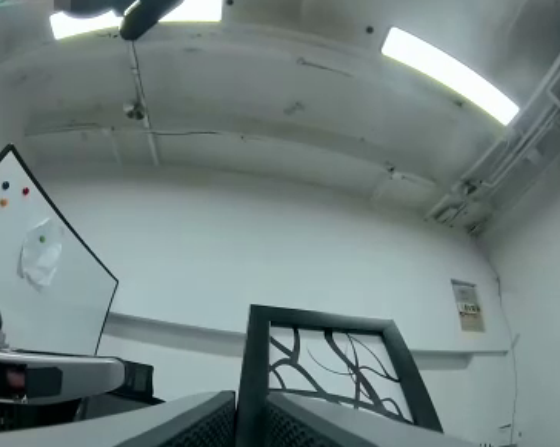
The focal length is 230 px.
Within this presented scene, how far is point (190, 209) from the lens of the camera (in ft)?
6.52

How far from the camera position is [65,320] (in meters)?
0.82

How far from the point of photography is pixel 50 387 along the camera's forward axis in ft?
0.24

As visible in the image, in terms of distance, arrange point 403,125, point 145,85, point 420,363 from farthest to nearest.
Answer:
point 403,125 > point 145,85 > point 420,363

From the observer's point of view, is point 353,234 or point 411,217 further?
point 411,217

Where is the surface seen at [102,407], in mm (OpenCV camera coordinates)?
(-783, 765, 624)

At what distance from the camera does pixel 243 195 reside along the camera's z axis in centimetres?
219.3

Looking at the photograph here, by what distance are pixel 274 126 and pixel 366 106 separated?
848mm

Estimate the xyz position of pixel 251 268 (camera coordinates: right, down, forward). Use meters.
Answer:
(-0.216, 0.334, 1.729)

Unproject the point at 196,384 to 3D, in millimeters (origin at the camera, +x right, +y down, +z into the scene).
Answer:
(-559, 1060, 1229)

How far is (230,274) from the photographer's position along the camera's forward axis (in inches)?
65.35

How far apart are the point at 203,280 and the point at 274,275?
0.53m

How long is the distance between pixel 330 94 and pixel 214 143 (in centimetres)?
111.4

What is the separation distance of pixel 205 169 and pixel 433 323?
2598 millimetres

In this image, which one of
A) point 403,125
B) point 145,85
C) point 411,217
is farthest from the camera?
point 411,217

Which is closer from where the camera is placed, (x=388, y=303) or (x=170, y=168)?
(x=388, y=303)

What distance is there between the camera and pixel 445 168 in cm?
236.2

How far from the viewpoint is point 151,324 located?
1.43m

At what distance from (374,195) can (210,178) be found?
1.66 meters

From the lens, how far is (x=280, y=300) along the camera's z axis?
5.265ft

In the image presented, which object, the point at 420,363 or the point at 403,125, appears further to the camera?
the point at 403,125

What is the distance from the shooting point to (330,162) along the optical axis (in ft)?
7.48

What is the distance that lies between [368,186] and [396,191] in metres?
0.32
